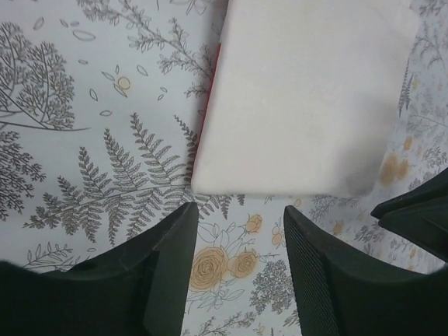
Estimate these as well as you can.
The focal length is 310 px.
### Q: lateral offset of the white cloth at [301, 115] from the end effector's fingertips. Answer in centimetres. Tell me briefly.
From here, 5.4 cm to the right.

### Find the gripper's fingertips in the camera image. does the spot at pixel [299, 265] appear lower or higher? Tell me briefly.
In the camera image, the spot at pixel [299, 265] appears lower than the gripper's fingertips.

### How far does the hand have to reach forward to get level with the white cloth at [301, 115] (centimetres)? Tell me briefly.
Estimated 12.9 cm.

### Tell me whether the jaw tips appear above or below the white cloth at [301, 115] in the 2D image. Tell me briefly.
The jaw tips appear below the white cloth at [301, 115] in the 2D image.

